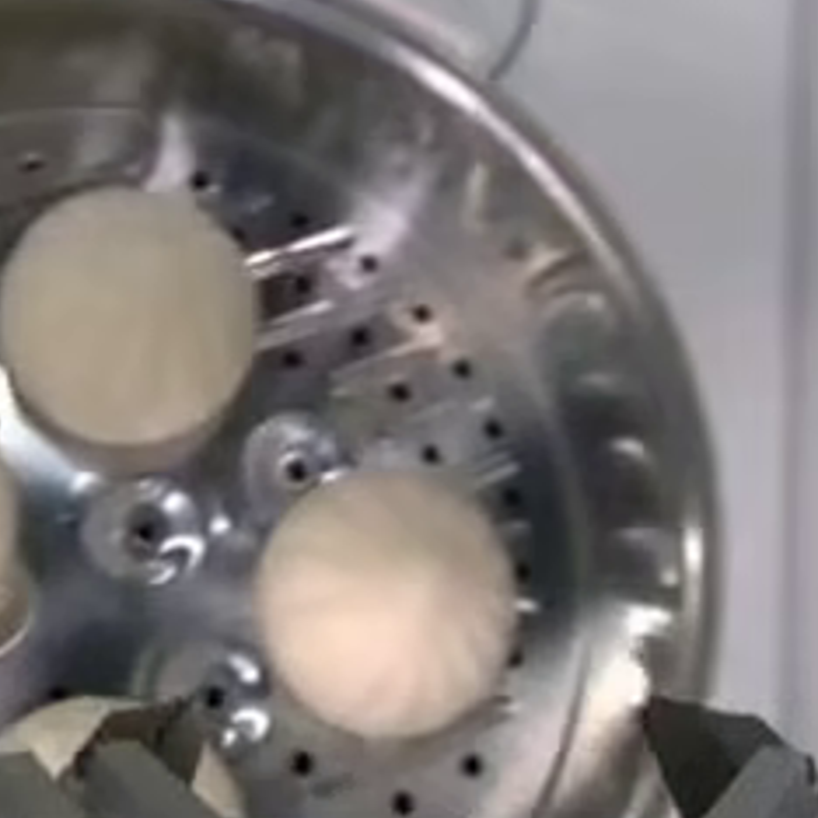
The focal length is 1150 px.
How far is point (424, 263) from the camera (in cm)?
38.8
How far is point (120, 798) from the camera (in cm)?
16.0
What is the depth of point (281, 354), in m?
0.37
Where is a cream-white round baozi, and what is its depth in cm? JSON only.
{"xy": [382, 575], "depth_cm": 31.5}
